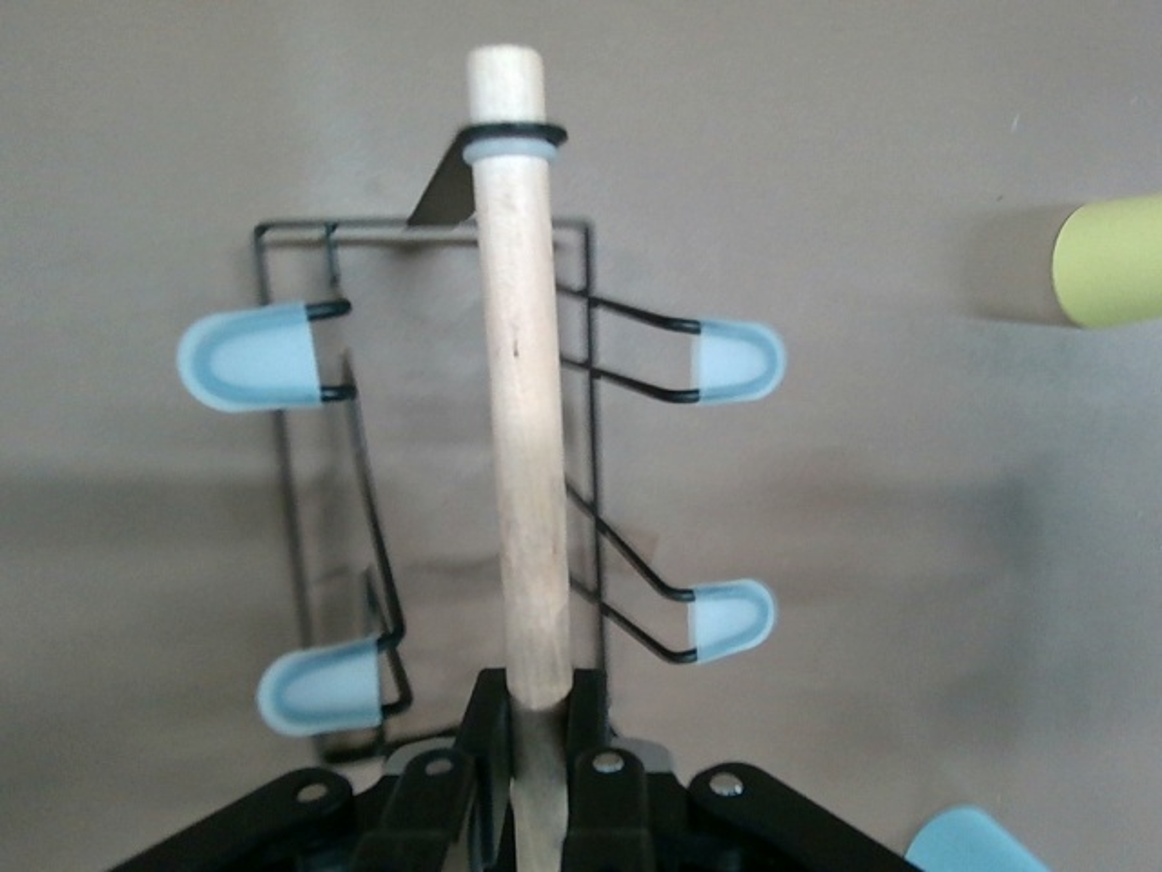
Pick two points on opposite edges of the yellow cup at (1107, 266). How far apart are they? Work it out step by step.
Real span: about 6.9 cm
Edge pixels: (1107, 202), (1107, 326)
Apparent span = 326 - 202 = 124 px
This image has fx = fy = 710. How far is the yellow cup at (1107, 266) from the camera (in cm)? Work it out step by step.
Distance from the camera = focal length * real span / apparent span = 710 * 6.9 / 124 = 39.5 cm
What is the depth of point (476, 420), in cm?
32.1
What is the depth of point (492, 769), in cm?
13.0
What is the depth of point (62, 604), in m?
0.278
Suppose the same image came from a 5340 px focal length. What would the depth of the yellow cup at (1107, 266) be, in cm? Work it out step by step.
Distance from the camera = focal length * real span / apparent span = 5340 * 6.9 / 124 = 297.1 cm
